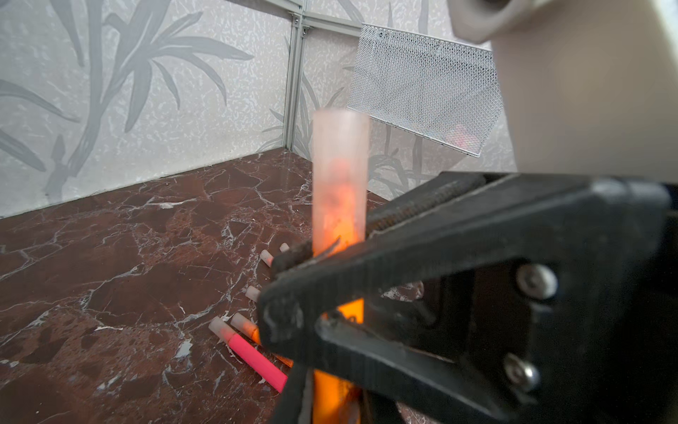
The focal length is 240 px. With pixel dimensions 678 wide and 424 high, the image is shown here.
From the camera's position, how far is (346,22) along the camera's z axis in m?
0.65

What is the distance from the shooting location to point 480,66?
52.7cm

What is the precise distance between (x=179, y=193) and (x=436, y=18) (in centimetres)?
69.5

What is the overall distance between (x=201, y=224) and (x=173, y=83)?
316 millimetres

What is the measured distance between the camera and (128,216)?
0.42 meters

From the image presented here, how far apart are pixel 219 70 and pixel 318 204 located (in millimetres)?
695

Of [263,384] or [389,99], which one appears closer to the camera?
[263,384]

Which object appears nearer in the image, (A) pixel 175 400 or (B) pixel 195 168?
(A) pixel 175 400

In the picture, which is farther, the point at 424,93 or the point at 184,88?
the point at 424,93

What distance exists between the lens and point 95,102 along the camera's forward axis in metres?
0.43

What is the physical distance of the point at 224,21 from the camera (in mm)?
564

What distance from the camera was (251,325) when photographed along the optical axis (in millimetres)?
307

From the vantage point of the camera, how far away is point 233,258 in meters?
0.40

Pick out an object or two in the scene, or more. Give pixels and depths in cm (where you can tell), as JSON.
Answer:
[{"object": "translucent pen cap", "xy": [339, 172]}, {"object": "orange pen", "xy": [336, 393], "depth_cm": 6.8}]

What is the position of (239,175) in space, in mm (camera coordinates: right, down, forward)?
(-256, -86, 621)

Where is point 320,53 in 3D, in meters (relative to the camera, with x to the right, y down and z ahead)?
(-0.054, -0.454, 0.733)

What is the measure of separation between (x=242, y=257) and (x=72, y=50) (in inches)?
16.40

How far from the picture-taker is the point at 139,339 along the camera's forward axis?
277 millimetres
